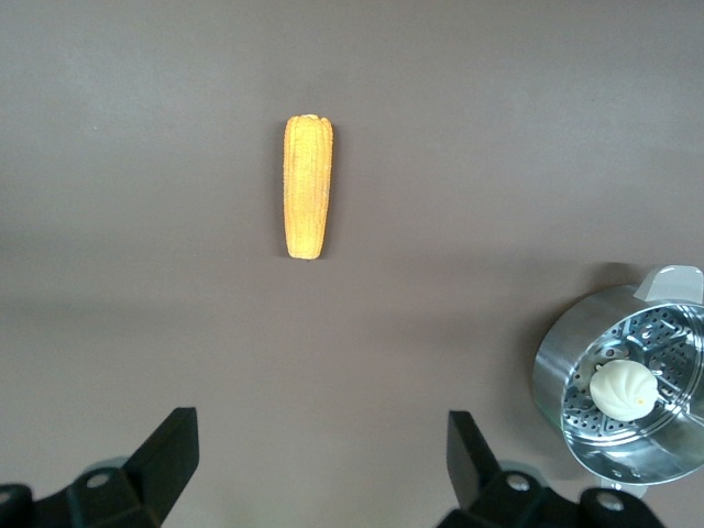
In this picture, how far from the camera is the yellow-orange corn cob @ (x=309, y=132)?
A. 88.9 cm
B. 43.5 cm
B. 43.5 cm
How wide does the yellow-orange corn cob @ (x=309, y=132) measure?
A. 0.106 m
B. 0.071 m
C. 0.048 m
C. 0.048 m
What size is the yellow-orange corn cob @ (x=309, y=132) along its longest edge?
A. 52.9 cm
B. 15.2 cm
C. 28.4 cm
B. 15.2 cm
